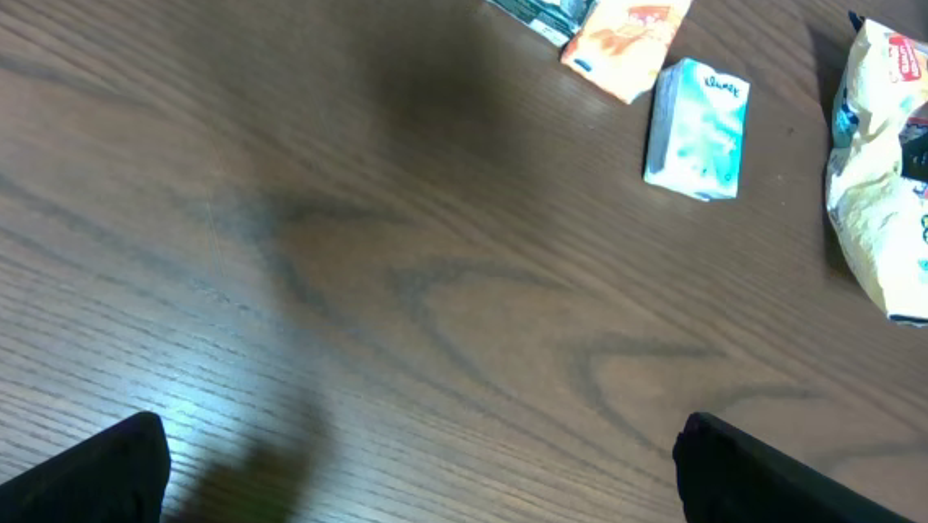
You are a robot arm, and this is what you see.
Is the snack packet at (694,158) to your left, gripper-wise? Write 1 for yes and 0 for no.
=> 0
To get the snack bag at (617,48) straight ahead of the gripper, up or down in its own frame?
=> For pointing at the snack bag at (617,48), the required vertical shift in the gripper's own frame is up.
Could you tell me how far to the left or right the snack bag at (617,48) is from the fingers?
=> To be in line with the snack bag at (617,48), the fingertips should slide 11.5 centimeters right.
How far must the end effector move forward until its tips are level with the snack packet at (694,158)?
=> The axial distance from the jaws to the snack packet at (694,158) is 23.1 centimeters.
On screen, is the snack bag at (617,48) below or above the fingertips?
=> In the photo, the snack bag at (617,48) is above the fingertips.
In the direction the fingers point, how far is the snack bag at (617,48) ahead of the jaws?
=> Only counting the approach direction, the snack bag at (617,48) is forward of the fingertip plane by 25.3 centimeters.
